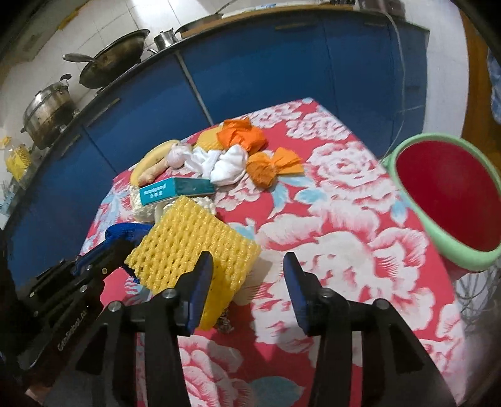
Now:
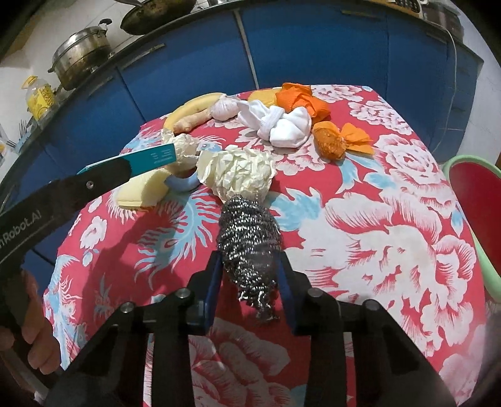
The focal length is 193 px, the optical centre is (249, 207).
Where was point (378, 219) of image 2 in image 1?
[307, 233]
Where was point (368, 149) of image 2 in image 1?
[299, 168]
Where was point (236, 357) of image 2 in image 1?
[204, 361]
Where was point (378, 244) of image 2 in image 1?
[307, 256]
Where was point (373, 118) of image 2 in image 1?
[309, 132]
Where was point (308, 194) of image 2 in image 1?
[245, 224]
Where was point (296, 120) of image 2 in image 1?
[231, 158]
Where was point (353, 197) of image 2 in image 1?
[283, 218]
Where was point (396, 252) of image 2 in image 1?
[327, 258]
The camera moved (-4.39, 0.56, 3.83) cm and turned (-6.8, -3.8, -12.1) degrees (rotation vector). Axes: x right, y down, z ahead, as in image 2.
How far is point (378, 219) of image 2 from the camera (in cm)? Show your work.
In image 1: (307, 233)
Lens distortion: too large to triangulate
Estimated depth ≈ 13.0 cm
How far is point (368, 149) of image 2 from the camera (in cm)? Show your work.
In image 1: (299, 168)
Lens distortion: too large to triangulate
Estimated depth ≈ 17.1 cm
